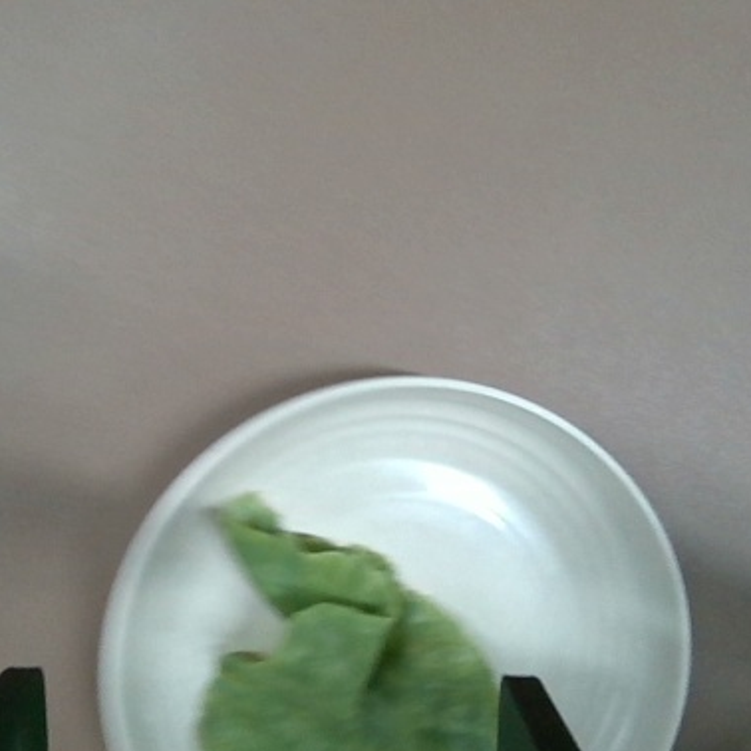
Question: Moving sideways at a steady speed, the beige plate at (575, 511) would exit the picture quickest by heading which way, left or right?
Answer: right

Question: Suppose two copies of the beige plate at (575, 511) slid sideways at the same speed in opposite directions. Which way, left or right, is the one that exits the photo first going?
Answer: right

